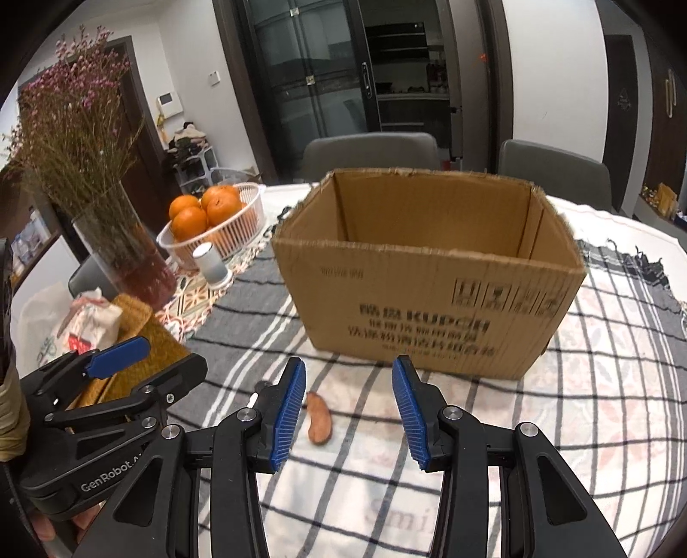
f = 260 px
Estimate the distance from the camera to the open cardboard box seen at (430, 292). Roughly is fine. Don't use digits.
Answer:
Seven inches
Which of these is closer to the viewer: point (420, 310) or point (217, 350)?
Answer:
Point (420, 310)
camera to point (411, 316) distance pls
Roughly is fine. Don't use digits.
Answer:
Eight inches
Is point (230, 316) less than 30 inches away from where the picture was taken?
Answer:
Yes
If I'm looking through this camera, how far away is point (491, 115)? Roughly is fine. Don't use digits.
Answer:
Forty-two inches
